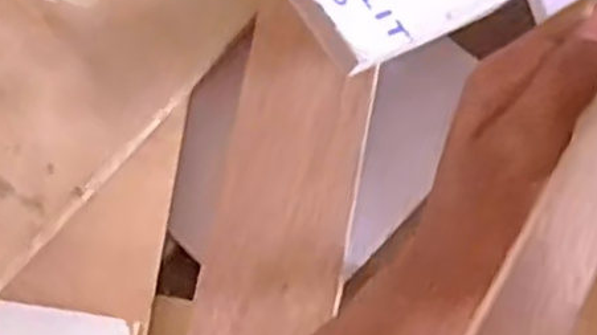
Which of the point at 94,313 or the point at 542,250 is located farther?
the point at 94,313

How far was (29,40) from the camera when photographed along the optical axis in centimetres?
59.6

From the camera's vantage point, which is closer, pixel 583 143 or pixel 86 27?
pixel 583 143

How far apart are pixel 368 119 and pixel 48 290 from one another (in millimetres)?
250

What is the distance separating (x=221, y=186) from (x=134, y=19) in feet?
0.456

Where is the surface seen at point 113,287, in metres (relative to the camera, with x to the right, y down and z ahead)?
(-0.127, 0.082, 0.602)

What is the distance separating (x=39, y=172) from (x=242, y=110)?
0.492 ft

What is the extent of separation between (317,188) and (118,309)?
0.520 feet

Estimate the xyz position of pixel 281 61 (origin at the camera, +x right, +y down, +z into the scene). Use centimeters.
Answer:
(-1.3, -7.7, 64.0)

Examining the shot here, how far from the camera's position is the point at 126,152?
0.618m

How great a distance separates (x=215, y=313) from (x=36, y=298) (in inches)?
4.69

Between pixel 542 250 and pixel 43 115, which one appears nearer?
pixel 542 250

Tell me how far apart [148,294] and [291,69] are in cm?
18.9

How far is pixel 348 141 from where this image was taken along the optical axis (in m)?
0.626

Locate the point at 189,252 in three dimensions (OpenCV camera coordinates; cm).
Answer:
(-7.5, 5.9, 61.4)

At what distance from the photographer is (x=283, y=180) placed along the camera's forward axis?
61.5 cm

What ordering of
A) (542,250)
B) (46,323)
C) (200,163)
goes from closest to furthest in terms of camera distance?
(542,250) → (46,323) → (200,163)

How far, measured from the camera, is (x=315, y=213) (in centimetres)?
60.9

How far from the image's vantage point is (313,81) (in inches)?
24.89

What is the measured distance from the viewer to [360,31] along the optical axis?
22.96 inches

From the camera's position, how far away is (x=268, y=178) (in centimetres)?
61.6

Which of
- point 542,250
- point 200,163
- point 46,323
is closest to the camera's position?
point 542,250

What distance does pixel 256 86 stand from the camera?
0.639 m
